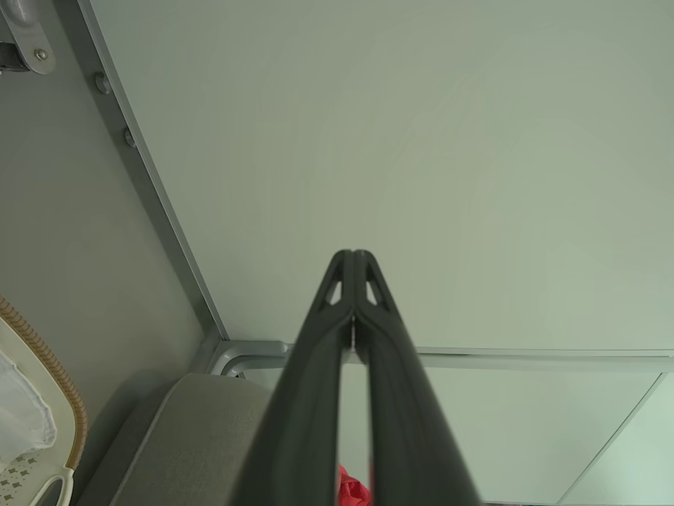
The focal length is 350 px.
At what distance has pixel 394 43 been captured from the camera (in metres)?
0.469

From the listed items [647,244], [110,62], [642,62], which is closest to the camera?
[642,62]

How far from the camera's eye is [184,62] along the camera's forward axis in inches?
20.25

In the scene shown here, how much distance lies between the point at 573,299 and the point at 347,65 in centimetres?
64.9

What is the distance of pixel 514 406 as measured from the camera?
974 millimetres

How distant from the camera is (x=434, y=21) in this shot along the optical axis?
0.445m

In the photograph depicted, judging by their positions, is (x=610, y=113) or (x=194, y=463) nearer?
(x=610, y=113)

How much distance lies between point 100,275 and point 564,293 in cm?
90.5

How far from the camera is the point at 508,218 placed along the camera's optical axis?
2.006 ft

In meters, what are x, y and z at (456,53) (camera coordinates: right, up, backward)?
(0.170, 0.282, -0.464)

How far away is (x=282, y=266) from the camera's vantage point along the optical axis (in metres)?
0.748

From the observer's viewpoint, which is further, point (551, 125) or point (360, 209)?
point (360, 209)

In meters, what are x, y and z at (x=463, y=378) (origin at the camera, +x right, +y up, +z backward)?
(0.344, -0.339, -0.922)

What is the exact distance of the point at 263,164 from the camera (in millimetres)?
607

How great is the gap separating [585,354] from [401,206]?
62.1 cm

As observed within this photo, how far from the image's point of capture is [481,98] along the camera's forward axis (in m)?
0.494

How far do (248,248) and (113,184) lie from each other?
0.279 meters

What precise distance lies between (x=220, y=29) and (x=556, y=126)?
52.4 centimetres

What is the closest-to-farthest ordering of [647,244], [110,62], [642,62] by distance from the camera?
[642,62], [110,62], [647,244]

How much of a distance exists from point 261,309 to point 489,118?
24.96 inches

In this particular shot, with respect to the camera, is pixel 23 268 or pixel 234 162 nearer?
pixel 23 268

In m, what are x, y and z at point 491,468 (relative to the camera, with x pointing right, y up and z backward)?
(0.557, -0.774, -1.213)

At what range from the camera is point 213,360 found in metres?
0.942
